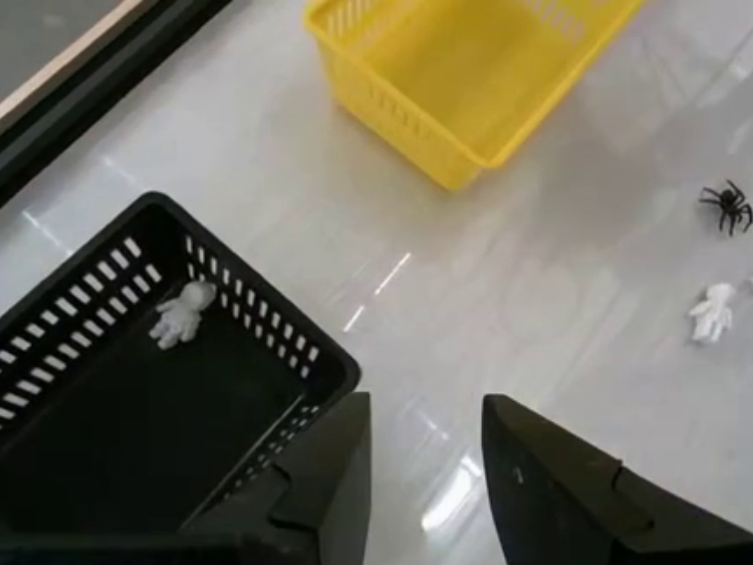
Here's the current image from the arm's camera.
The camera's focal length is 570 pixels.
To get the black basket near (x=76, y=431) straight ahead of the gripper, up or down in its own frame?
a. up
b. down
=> b.
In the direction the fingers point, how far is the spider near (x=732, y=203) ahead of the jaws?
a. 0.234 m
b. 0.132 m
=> a.
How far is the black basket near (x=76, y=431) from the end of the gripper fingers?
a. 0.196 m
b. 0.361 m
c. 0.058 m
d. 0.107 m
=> a.
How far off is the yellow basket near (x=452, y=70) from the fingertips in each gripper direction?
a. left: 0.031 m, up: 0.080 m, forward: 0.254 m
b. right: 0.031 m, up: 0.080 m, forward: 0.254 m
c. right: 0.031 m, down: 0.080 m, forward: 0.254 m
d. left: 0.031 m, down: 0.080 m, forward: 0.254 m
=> b.
